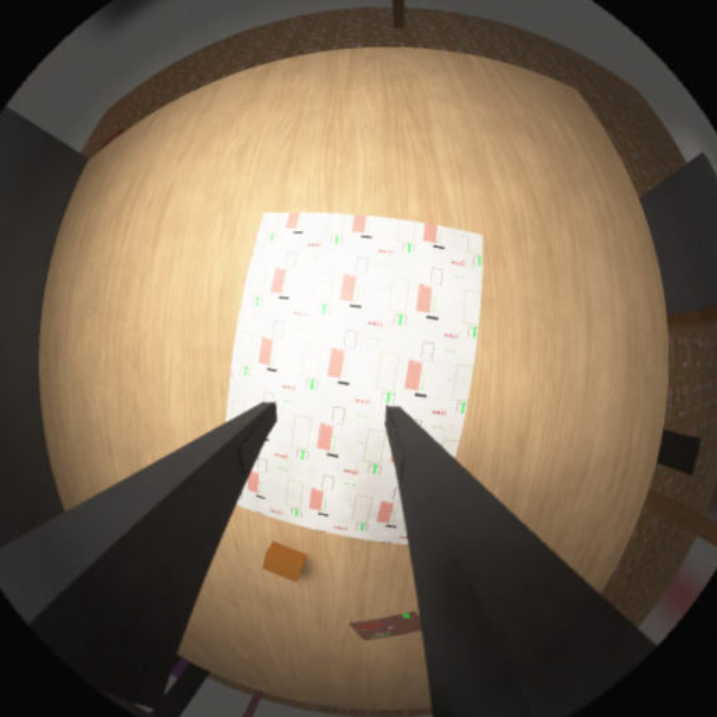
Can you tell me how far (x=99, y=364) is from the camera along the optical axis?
24.7 centimetres

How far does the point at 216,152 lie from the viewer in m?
0.231

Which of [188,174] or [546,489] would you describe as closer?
[546,489]

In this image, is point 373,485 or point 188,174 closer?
point 373,485

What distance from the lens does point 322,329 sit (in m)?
0.216

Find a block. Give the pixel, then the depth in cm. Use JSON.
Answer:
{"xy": [284, 561], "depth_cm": 19.8}

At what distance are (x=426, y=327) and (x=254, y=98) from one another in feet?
1.354

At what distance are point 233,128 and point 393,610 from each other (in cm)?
64.1

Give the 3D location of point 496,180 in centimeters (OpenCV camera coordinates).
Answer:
(14.3, -18.1, 20.1)

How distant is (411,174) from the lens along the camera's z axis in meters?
0.209

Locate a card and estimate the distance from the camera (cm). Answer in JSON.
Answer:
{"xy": [387, 627], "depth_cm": 20.7}

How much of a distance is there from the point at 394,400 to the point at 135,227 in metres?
0.404

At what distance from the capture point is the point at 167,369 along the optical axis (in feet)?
0.760

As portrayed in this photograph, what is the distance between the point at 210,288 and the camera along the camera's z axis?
8.93 inches

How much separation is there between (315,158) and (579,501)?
47.3 centimetres

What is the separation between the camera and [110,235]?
0.249 m

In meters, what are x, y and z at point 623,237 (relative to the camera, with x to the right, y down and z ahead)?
(0.332, -0.146, 0.184)

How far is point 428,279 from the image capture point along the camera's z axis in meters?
0.208
